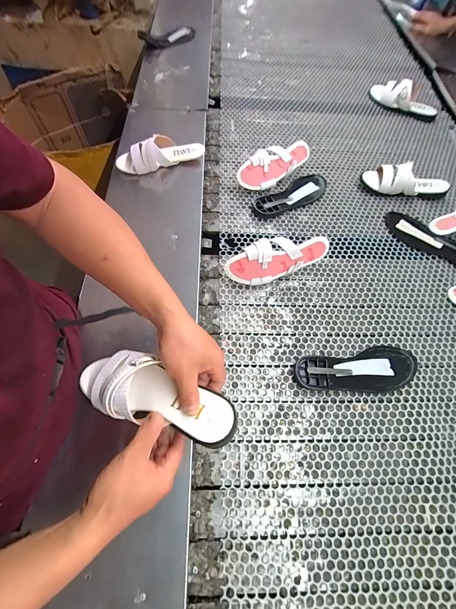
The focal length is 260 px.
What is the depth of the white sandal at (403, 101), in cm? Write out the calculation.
Endpoints: (369, 90), (437, 111)
Physical size ≈ 24.3 cm
Size in pixels = √((437 - 369)² + (111 - 90)²) = 71 px
Depth = focal length × physical size / size in pixels = 260 × 24.3 / 71 = 89.0 cm
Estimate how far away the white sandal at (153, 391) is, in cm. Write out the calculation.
Endpoints: (82, 371), (237, 419)
Physical size ≈ 21.3 cm
Size in pixels = √((237 - 82)² + (419 - 371)²) = 162 px
Depth = focal length × physical size / size in pixels = 260 × 21.3 / 162 = 34.2 cm
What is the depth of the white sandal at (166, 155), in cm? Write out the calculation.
Endpoints: (117, 168), (200, 143)
Physical size ≈ 22.7 cm
Size in pixels = √((200 - 117)² + (168 - 143)²) = 87 px
Depth = focal length × physical size / size in pixels = 260 × 22.7 / 87 = 67.8 cm
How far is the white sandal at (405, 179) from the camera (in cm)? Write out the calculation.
Endpoints: (360, 179), (449, 183)
Physical size ≈ 24.1 cm
Size in pixels = √((449 - 360)² + (183 - 179)²) = 89 px
Depth = focal length × physical size / size in pixels = 260 × 24.1 / 89 = 70.4 cm
